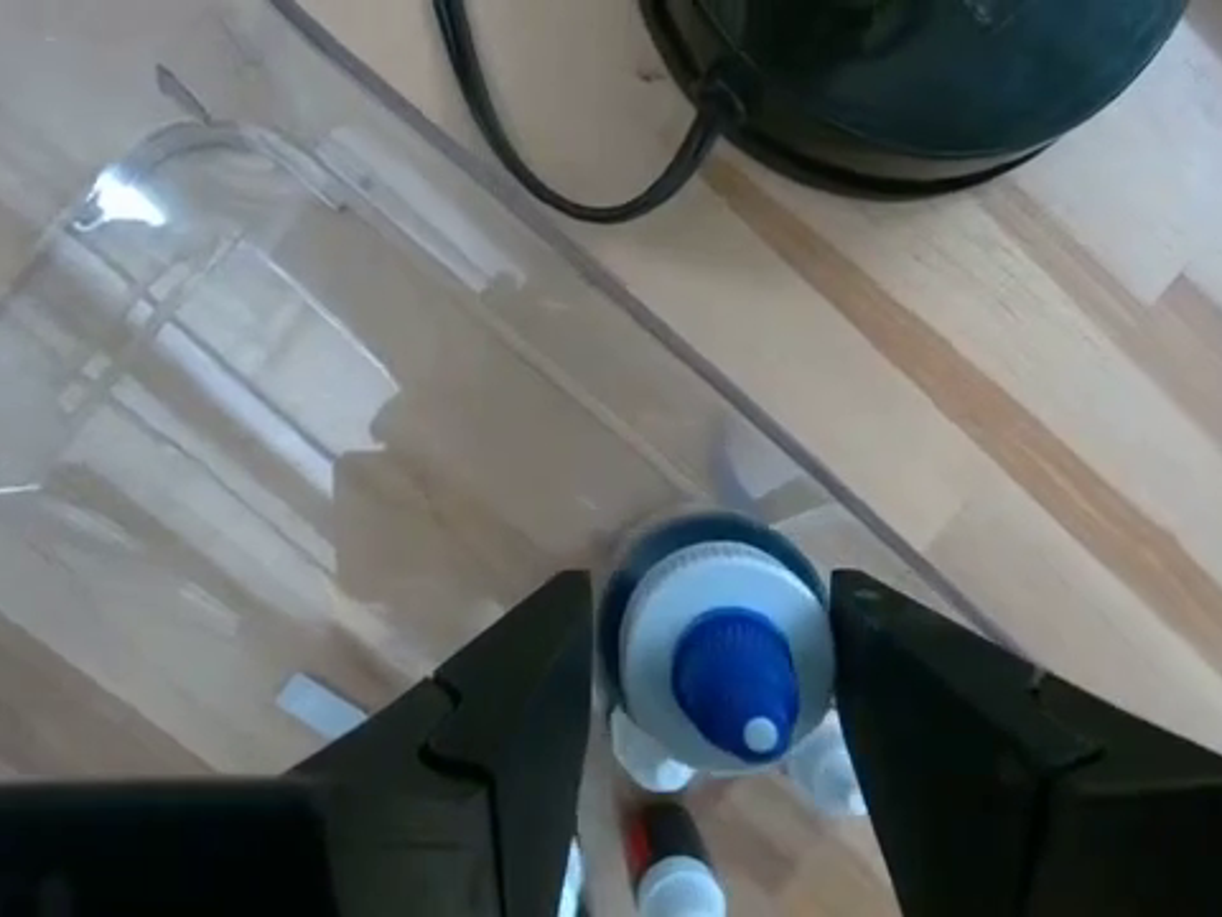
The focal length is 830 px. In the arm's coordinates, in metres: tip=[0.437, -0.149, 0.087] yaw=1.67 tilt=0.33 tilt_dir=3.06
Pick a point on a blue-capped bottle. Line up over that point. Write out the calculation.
Blue-capped bottle: at (721, 655)
Going straight down, the gripper lands at: (719, 599)
Gap right in the image ≈ -0.003 m
Gap up in the image ≈ -0.002 m
Image right, in the arm's axes = (cos(yaw), sin(yaw)) = (cos(1.67), sin(1.67)) = (-0.099, 0.995)
Image up, in the arm's axes = (-sin(yaw), cos(yaw)) = (-0.995, -0.099)
Move = gap right · image right + gap up · image up = -0.003 · (-0.099, 0.995) + (-0.002) · (-0.995, -0.099) = (0.002, -0.003) m
Goal = tip + move = (0.437, -0.149) + (0.002, -0.003) = (0.439, -0.152) m
Length of the move = √(0.002² + (-0.003)²) = 0.004 m
Lined up already (within 0.02 m)? 0.004 < 0.02, so yes
